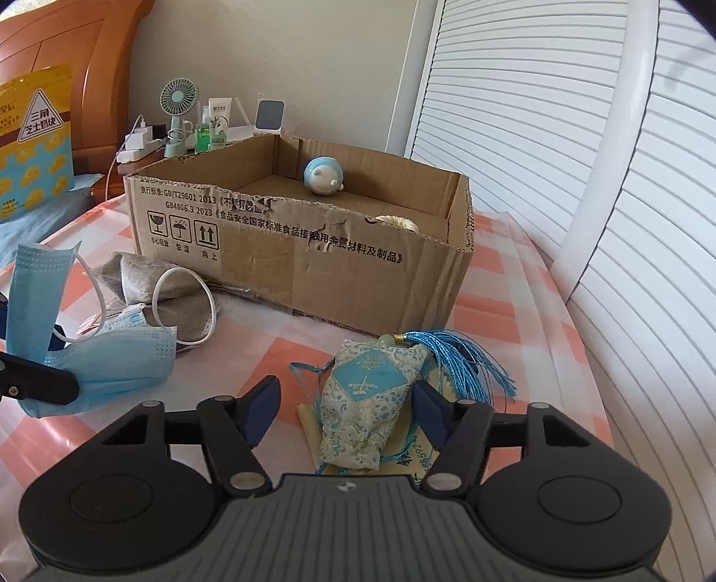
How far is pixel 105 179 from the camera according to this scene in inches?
22.40

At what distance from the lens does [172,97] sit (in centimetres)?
62.6

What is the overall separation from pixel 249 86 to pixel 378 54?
395 mm

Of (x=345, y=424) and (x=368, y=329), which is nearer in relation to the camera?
(x=345, y=424)

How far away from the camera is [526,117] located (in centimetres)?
43.8

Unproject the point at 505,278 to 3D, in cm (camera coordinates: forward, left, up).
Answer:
(31.2, -16.0, 3.1)

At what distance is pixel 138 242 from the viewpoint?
0.237 metres

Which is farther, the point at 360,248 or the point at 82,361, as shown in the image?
the point at 360,248

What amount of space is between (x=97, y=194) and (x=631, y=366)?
3.053 ft

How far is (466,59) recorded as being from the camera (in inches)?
22.92

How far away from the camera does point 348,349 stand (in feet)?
0.583

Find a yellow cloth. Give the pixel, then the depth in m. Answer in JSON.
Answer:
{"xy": [405, 461], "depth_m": 0.143}

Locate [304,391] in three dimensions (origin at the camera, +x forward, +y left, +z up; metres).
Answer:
(0.181, 0.024, -0.045)

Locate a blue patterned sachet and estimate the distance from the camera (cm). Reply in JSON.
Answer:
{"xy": [364, 403], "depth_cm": 14.9}

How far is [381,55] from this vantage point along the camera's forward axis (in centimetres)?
78.3

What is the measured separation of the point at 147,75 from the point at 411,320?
3.514 ft

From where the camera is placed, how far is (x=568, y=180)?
36.9 cm

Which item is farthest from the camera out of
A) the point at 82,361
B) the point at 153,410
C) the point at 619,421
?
the point at 619,421

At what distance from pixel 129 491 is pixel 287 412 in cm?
12.5
